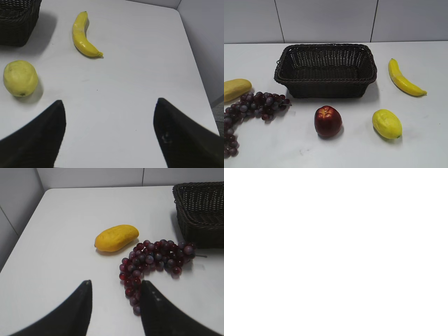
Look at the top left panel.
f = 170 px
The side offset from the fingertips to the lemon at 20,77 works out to 17.1 cm to the left.
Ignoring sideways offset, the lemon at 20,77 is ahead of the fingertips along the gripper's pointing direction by 20.8 cm.
